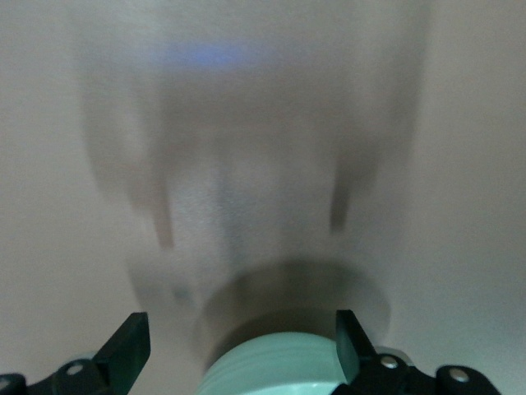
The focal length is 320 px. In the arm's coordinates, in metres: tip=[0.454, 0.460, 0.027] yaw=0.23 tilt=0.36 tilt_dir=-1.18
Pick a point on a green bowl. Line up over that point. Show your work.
Green bowl: at (274, 362)
Where the gripper would land: (243, 275)
Error right in the picture: about 0.015 m
Error up in the picture: about -0.026 m
Picture right, in the arm's axes = (cos(yaw), sin(yaw)) = (cos(0.23), sin(0.23)) = (0.974, 0.228)
Picture up, in the arm's axes = (-sin(yaw), cos(yaw)) = (-0.228, 0.974)
Move = error right * picture right + error up * picture up = 0.015 * (0.974, 0.228) + (-0.026) * (-0.228, 0.974) = (0.021, -0.022) m
New position = tip + move = (0.454, 0.460) + (0.021, -0.022) = (0.475, 0.438) m
Length of the move = sqrt(0.021^2 + (-0.022)^2) = 0.030 m
Lined up already (within 0.02 m)? 0.030 >= 0.02, so no
